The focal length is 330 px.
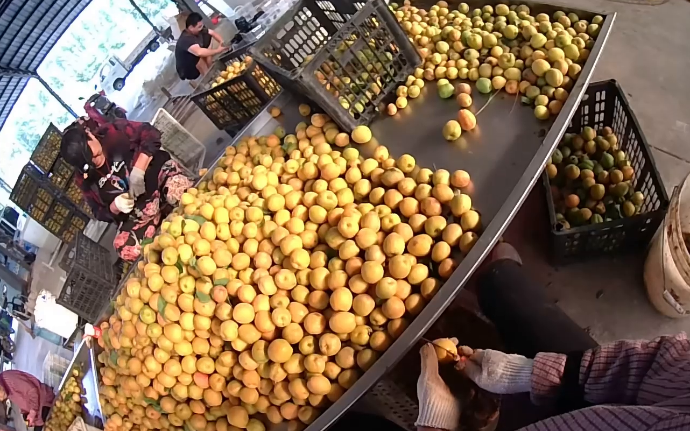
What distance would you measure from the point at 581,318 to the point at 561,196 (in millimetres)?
373

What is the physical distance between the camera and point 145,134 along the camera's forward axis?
4.441 ft

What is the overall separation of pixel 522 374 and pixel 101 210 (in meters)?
1.74

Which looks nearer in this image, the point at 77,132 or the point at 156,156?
the point at 77,132

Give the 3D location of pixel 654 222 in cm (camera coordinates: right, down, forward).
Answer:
(78.0, 5.8, 56.8)

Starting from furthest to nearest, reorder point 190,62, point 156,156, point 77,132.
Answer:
point 190,62, point 156,156, point 77,132

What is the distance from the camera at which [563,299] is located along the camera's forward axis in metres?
0.77

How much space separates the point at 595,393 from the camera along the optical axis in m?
0.29

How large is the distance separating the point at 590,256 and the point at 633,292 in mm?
183

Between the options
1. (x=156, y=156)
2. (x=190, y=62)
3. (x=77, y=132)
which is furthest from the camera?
(x=190, y=62)

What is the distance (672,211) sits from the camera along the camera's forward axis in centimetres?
42.5

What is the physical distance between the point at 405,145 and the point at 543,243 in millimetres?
518

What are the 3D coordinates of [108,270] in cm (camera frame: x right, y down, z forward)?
(-143.0, 39.1, 161.3)

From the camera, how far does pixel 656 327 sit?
573 mm

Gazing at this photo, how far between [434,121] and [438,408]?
0.71m

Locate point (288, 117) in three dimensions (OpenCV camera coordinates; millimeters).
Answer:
(-227, -376, 1241)

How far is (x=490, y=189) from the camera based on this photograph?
65.0 cm

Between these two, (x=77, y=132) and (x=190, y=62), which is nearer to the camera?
(x=77, y=132)

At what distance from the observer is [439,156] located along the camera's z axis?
77.7 centimetres

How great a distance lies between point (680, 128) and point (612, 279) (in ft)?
2.06

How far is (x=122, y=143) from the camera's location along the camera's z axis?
1255 millimetres

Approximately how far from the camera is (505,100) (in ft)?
2.42
